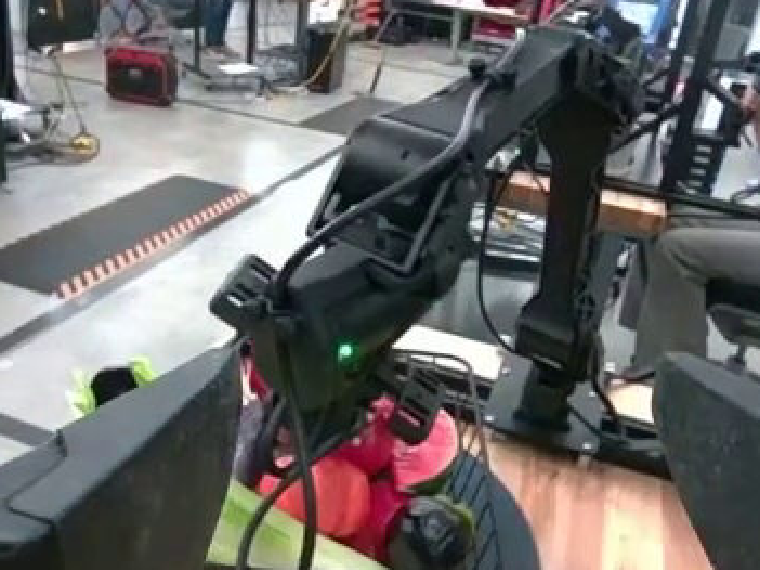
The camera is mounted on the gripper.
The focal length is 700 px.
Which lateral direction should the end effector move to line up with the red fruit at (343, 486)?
left

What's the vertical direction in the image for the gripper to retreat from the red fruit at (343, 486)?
up

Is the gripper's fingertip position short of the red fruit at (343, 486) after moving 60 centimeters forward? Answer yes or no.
no

